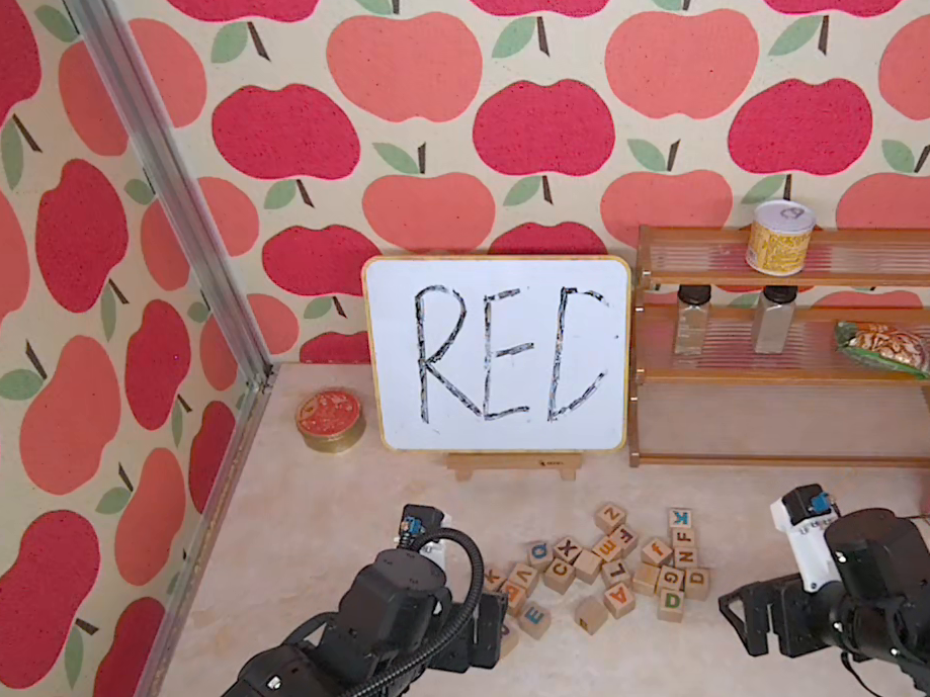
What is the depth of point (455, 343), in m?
0.984
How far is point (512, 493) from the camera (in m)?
1.071
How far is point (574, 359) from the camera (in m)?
0.995
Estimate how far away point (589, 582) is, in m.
0.976
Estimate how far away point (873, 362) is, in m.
0.980
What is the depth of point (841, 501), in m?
1.074
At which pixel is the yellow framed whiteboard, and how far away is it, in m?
(476, 353), 0.993 m
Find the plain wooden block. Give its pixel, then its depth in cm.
(593, 612), 94.4 cm
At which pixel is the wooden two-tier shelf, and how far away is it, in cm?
(873, 353), 97.2 cm
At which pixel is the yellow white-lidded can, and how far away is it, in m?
(774, 251), 0.903 m
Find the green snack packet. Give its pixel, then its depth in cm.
(903, 350), 96.1 cm
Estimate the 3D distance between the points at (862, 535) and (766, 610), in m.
0.139
